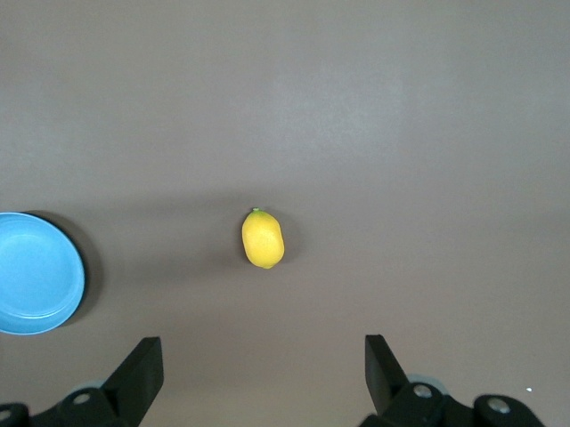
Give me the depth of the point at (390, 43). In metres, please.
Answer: 0.50 metres
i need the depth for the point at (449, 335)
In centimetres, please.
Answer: 59 centimetres
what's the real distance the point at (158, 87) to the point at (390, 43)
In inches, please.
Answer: 14 inches
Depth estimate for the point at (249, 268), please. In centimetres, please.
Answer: 56 centimetres
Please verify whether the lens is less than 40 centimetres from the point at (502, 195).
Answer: nope
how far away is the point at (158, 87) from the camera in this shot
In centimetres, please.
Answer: 51 centimetres
